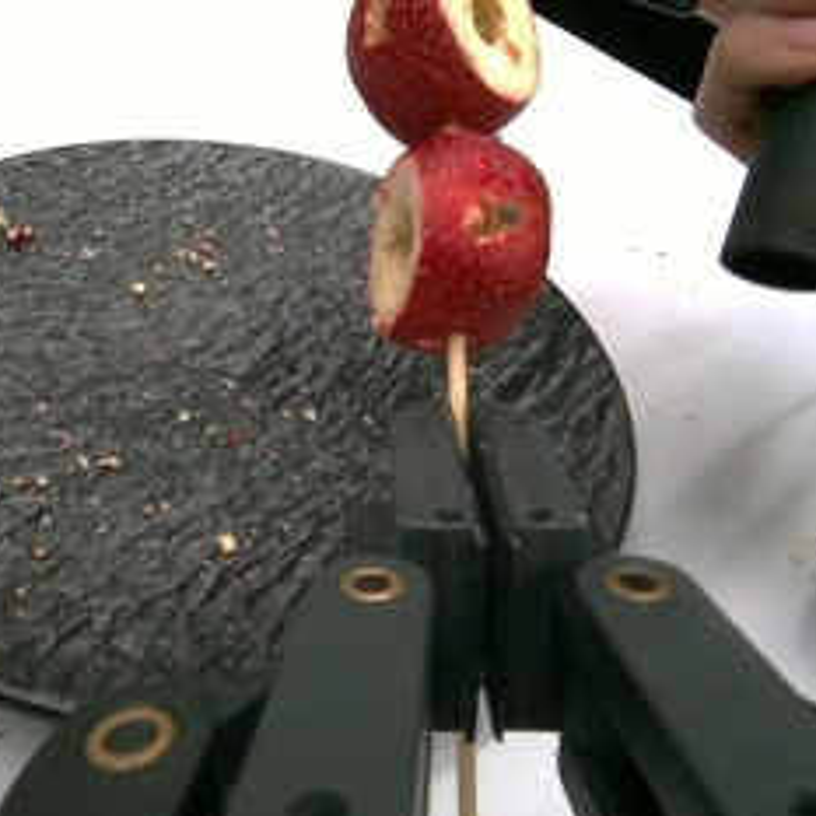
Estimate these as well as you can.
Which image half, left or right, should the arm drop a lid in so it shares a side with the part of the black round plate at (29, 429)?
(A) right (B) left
(B)

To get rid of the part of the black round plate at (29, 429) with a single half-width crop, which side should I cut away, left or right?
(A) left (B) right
(A)

